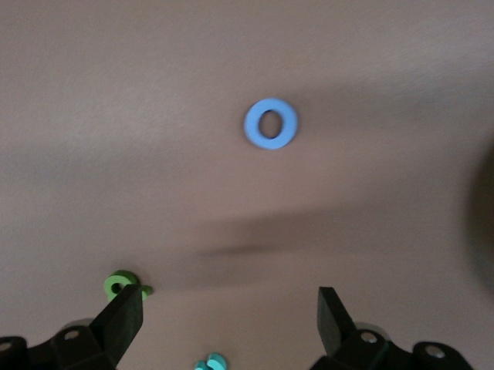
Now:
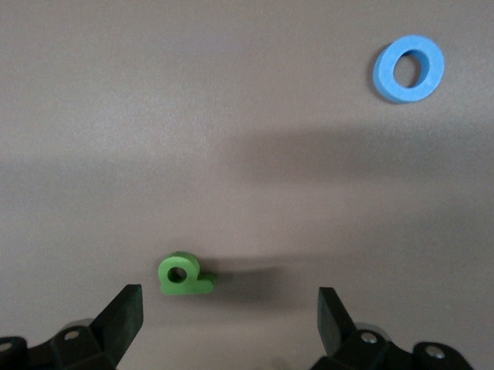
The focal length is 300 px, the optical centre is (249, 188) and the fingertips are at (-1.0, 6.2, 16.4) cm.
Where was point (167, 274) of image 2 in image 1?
[110, 287]
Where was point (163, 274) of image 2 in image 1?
[107, 287]
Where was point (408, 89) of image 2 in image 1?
[270, 140]
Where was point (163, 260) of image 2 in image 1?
[107, 278]
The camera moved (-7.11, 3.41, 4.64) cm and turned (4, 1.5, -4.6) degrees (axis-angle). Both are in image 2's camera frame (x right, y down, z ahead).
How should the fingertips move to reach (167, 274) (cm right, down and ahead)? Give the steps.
Same point in image 1: (110, 287)
Lens distortion: small
Without the rotation = (110, 287) rotated by (-4, -1.5, 4.6) degrees = (88, 300)
Parallax in x = 88 - 167 = -79 px
Pixels from centre = 88 - 249 = -161 px
Depth = (focal length * move right - pixels from centre * move ahead) / parallax = (300 * (-7.11) - (-161) * 4.64) / (-79) = (-2133 - (-747.04)) / (-79) = -1385.96 / (-79) = 17.5 cm
Right of the camera = (x - centre x) * depth / focal length = (167 - 249) * 17.5 / 300 = -4.8 cm
Down from the camera = (y - centre y) * depth / focal length = (274 - 188) * 17.5 / 300 = 5.0 cm
Offset = (right, down, depth) - fingertips = (-4.8, 5.0, 17.5) - (-1.0, 6.2, 16.4) = (-3.8, -1.2, 1.1) cm
If I closed now, would that point be between the fingertips? maybe
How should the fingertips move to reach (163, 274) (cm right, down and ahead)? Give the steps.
Same point in image 1: (107, 287)
Lens distortion: small
Without the rotation = (107, 287) rotated by (-4, -1.5, 4.6) degrees = (85, 300)
Parallax in x = 85 - 163 = -78 px
Pixels from centre = 85 - 249 = -164 px
Depth = (focal length * move right - pixels from centre * move ahead) / parallax = (300 * (-7.11) - (-164) * 4.64) / (-78) = (-2133 - (-760.96)) / (-78) = -1372.04 / (-78) = 17.6 cm
Right of the camera = (x - centre x) * depth / focal length = (163 - 249) * 17.6 / 300 = -5.0 cm
Down from the camera = (y - centre y) * depth / focal length = (274 - 188) * 17.6 / 300 = 5.0 cm
Offset = (right, down, depth) - fingertips = (-5.0, 5.0, 17.6) - (-1.0, 6.2, 16.4) = (-4.0, -1.2, 1.2) cm
If I closed now, would that point be between the fingertips? maybe
